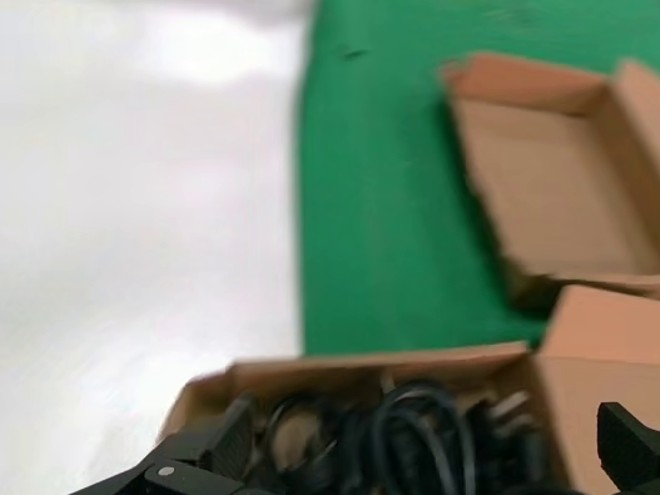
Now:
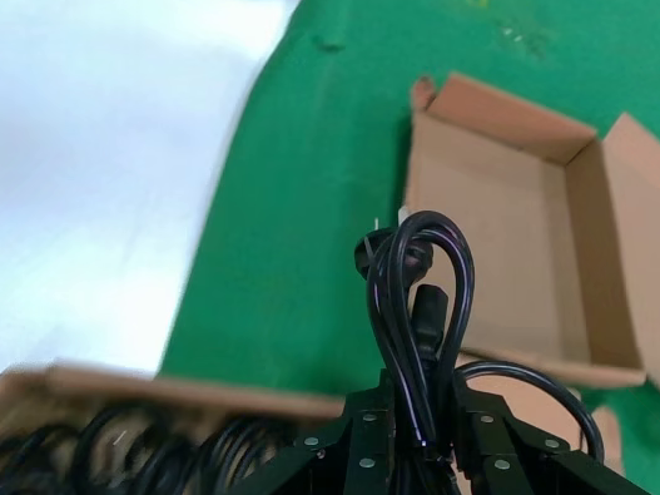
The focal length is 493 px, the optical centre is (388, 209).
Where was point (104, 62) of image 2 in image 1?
[163, 105]
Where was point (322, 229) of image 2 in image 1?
[402, 212]
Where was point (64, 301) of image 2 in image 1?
[203, 320]
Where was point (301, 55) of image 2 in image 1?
[332, 65]
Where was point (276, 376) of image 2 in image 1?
[409, 347]
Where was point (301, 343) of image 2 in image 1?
[420, 314]
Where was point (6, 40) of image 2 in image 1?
[74, 104]
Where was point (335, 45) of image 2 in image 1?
[356, 52]
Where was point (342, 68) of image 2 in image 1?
[369, 70]
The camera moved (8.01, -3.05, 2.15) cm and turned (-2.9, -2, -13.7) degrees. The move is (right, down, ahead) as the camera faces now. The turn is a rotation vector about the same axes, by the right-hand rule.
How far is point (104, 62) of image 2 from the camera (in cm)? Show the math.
Match in image 1: (163, 105)
Lens distortion: small
Without the rotation = (163, 105) rotated by (2.9, 2, 13.7) degrees = (214, 32)
Parallax in x = 214 - 104 = 110 px
Pixels from centre = 214 - 388 = -174 px
Depth = (focal length · move right - pixels from centre · move ahead) / parallax = (493 · 8.01 - (-174) · 2.15) / 110 = (3948.93 - (-374.1)) / 110 = 4323.03 / 110 = 39.3 cm
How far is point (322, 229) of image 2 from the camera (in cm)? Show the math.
Match in image 1: (402, 212)
Lens distortion: small
Without the rotation = (402, 212) rotated by (2.9, 2, 13.7) degrees = (421, 193)
Parallax in x = 421 - 322 = 99 px
Pixels from centre = 421 - 388 = 33 px
Depth = (focal length · move right - pixels from centre · move ahead) / parallax = (493 · 8.01 - 33 · 2.15) / 99 = (3948.93 - 70.95) / 99 = 3877.98 / 99 = 39.2 cm
